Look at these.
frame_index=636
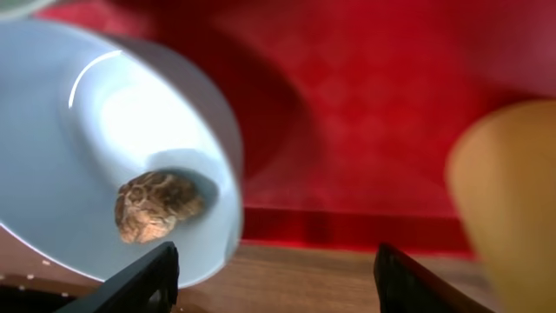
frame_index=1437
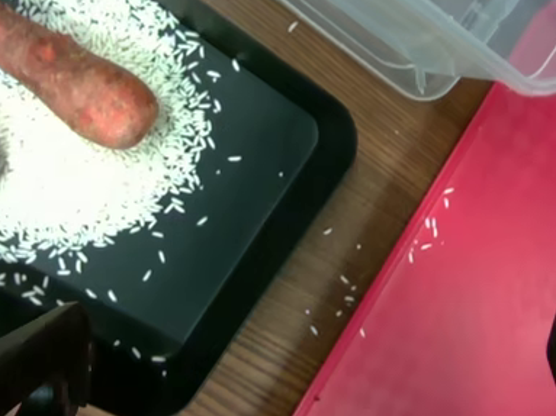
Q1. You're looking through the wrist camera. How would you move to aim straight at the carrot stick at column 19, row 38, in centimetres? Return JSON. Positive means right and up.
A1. {"right_cm": -13.0, "up_cm": 3.2}

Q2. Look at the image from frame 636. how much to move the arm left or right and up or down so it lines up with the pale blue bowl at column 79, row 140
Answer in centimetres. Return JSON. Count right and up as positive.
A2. {"right_cm": -9.4, "up_cm": 2.1}

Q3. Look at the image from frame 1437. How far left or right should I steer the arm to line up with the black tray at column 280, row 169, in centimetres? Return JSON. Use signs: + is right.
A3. {"right_cm": -2.4}

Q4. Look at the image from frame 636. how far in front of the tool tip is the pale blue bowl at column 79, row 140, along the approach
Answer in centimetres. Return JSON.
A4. {"value_cm": 5.1}

